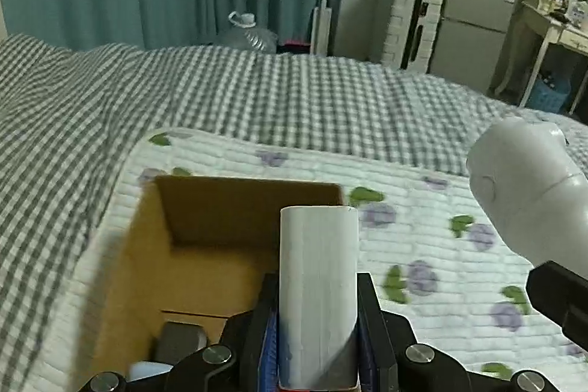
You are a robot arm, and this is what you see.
Q: Keeping the dark block seen at <178, 341> visible while masking the white rectangular block seen at <319, 290>, from which side of the image should a card slide in: right or left?
(a) left (b) right
A: (b) right
Q: Seen from the camera, is the motion right or left when the hand shifts sideways from where the dark block seen at <178, 341> is to where the white rectangular block seen at <319, 290> is?
(a) left (b) right
A: (b) right
Q: Using a depth slice that isolates whichever of the dark block seen at <178, 341> and the white rectangular block seen at <319, 290> is nearer, would the slice exclude the white rectangular block seen at <319, 290>?
(a) yes (b) no
A: (b) no
Q: If the camera focused exactly on the white rectangular block seen at <319, 290>, would the dark block seen at <178, 341> be blurred because it lies in front of the focus or behind the focus?
(a) in front of the focus (b) behind the focus
A: (b) behind the focus
